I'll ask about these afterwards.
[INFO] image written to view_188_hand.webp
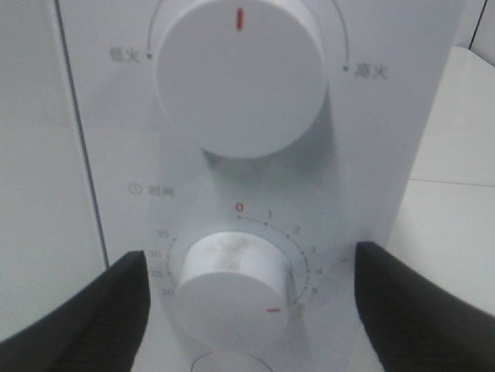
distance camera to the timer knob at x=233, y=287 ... 11.4 cm.
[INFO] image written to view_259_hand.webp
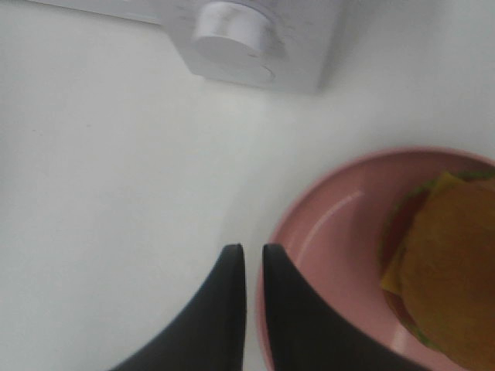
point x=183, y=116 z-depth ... 30.3 cm.
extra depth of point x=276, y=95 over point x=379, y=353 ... 23.6 cm.
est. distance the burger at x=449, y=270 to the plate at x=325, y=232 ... 9.7 cm.
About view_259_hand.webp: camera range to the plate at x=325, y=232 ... 27.7 cm.
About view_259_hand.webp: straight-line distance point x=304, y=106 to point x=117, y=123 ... 14.7 cm.
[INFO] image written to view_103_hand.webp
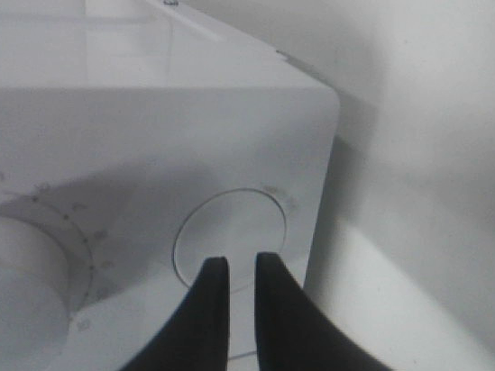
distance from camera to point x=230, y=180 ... 11.9 cm.
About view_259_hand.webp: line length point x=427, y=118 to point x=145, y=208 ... 22.1 cm.
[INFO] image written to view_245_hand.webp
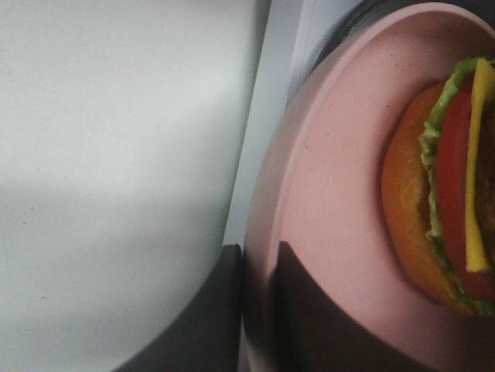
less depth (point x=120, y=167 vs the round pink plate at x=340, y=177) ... The round pink plate at x=340, y=177.
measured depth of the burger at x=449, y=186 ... 14.6 cm.
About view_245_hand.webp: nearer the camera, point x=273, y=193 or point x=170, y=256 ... Point x=273, y=193.
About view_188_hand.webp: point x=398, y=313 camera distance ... 9.1 cm.
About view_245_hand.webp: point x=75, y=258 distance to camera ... 19.8 cm.
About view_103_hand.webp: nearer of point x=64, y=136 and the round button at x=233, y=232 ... Point x=64, y=136.
